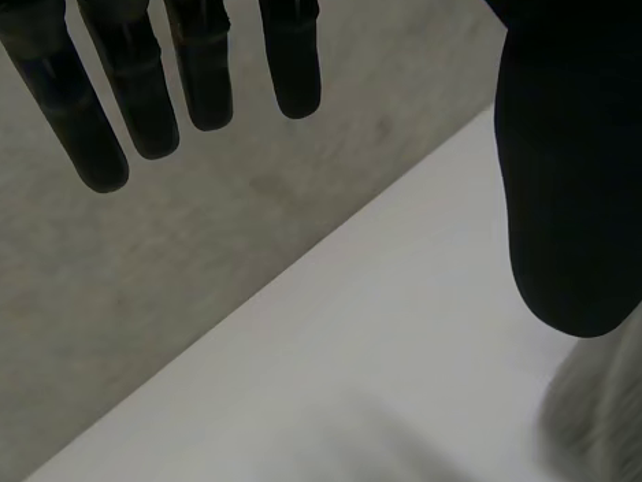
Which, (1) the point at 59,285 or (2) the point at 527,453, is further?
(1) the point at 59,285

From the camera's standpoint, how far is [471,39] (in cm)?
79.8

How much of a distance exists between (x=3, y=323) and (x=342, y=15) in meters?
0.569

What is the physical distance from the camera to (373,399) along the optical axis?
36.1cm

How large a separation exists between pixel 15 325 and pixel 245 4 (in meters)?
0.474

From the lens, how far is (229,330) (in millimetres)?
638

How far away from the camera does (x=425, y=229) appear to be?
1.830 ft

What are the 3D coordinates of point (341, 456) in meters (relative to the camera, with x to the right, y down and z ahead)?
(0.013, 0.134, 0.328)

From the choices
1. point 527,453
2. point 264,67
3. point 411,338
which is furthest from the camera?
point 264,67

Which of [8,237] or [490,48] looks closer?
[8,237]

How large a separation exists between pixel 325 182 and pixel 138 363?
0.338 meters

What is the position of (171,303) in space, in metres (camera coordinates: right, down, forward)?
(-0.189, 0.079, 0.669)

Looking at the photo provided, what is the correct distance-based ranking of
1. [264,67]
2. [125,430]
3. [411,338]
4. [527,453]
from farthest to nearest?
[264,67]
[125,430]
[411,338]
[527,453]

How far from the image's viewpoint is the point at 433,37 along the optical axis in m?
0.775

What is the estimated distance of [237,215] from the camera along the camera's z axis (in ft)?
2.270

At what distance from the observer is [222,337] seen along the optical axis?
25.03 inches

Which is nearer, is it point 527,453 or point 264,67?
point 527,453

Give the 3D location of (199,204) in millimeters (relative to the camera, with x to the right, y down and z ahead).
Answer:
(-153, -45, 671)

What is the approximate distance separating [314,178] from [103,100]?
0.278m

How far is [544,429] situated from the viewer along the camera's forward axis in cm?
26.5

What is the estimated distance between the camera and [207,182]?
2.209ft

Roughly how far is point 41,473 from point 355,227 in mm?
480

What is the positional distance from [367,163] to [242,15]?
0.249 meters
